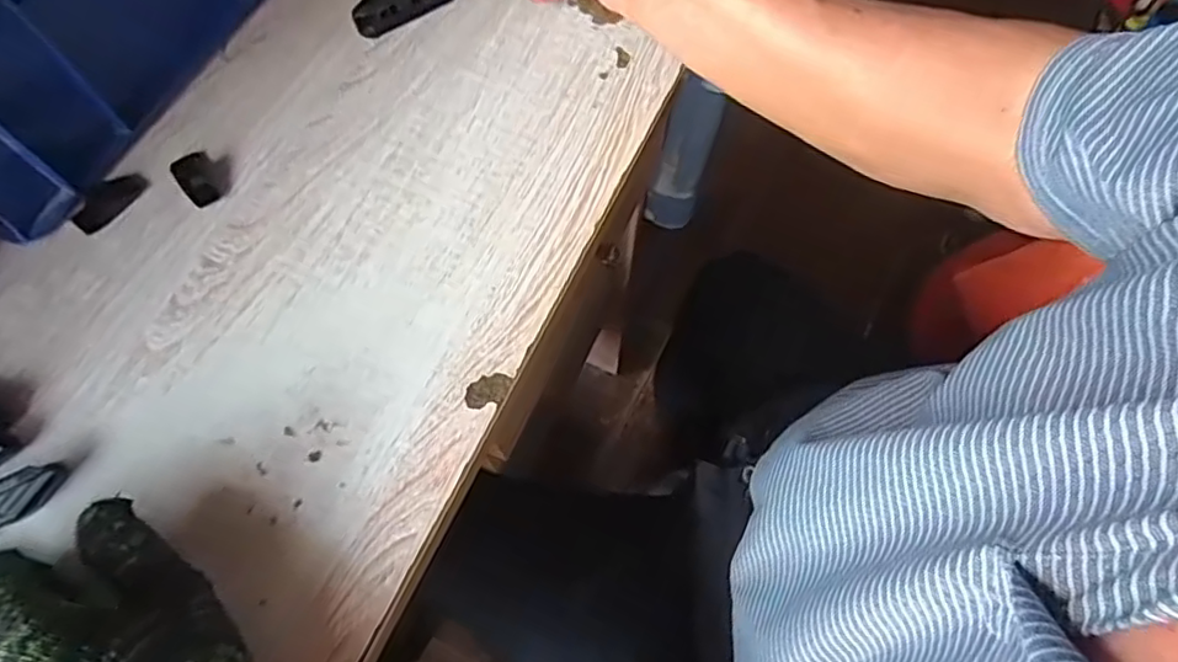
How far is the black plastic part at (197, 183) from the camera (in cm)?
43.0
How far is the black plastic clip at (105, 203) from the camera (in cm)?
43.3
